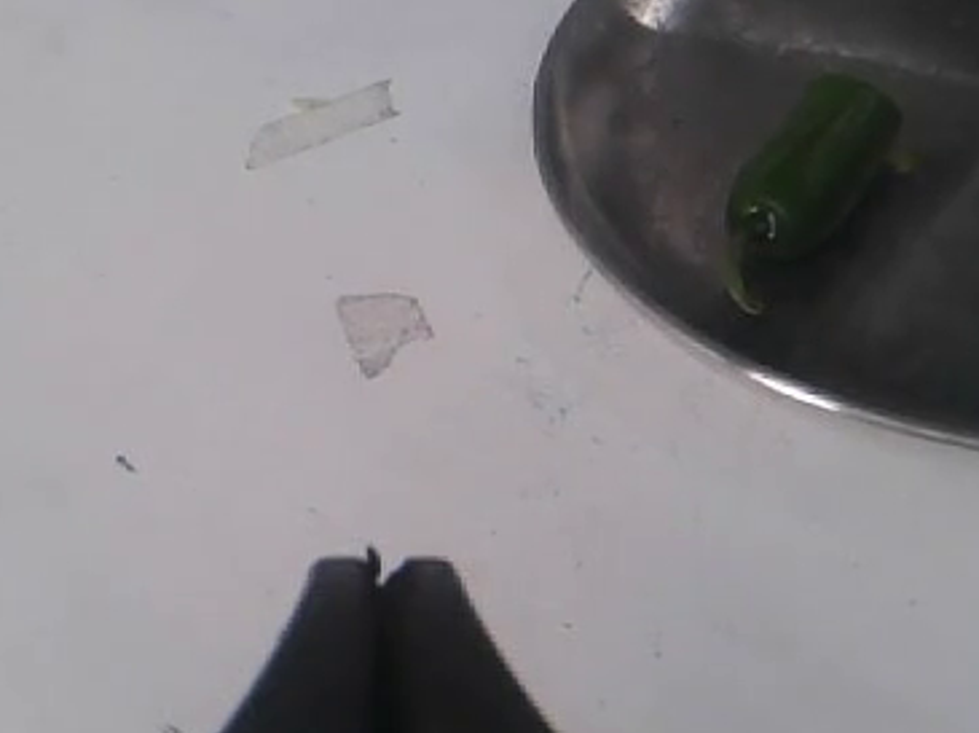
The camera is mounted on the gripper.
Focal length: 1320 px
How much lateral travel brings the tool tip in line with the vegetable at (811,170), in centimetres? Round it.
10 cm right
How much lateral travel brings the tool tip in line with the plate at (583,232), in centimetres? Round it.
5 cm right
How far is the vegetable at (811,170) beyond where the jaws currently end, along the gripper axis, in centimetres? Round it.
approx. 20 cm
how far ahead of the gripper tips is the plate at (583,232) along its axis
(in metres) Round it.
approx. 0.21 m
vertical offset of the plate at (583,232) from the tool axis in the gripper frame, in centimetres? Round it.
3 cm down
